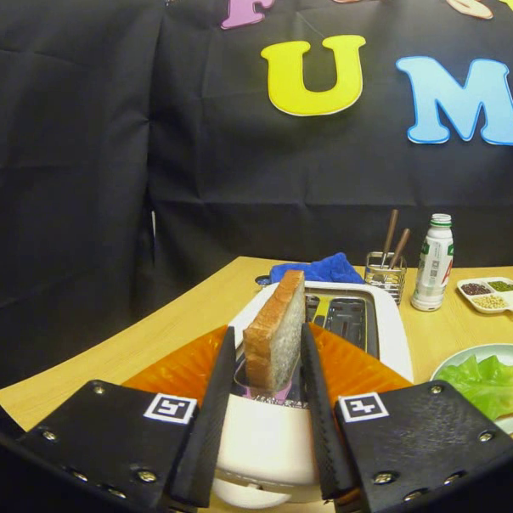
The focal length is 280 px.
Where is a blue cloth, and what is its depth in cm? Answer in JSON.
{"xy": [330, 269], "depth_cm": 52.7}
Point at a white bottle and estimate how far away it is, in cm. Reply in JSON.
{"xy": [436, 252], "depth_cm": 42.9}
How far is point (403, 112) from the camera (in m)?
0.637
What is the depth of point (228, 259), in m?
0.890
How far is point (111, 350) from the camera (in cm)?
33.1
